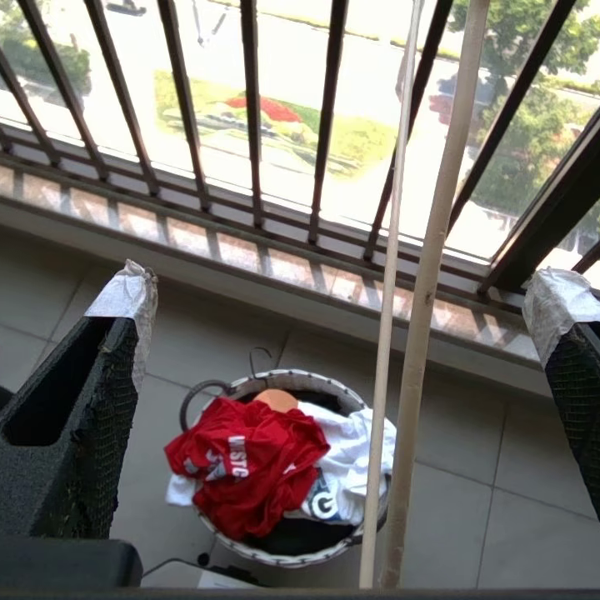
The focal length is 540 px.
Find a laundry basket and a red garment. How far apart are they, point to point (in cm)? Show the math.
Laundry basket: at (302, 542), depth ~ 96.0 cm
Red garment: at (251, 448), depth ~ 90.7 cm
Gap across the image ~ 20.2 cm
Depth gap = 96.0 - 90.7 = 5.3 cm
Distance = sqrt(gap across the image**2 + depth gap**2) = sqrt(20.2**2 + 5.3**2) = 20.9 cm
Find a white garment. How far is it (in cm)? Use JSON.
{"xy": [332, 505], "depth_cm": 95.0}
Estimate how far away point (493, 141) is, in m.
0.805
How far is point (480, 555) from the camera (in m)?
1.241
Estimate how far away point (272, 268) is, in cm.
122.4
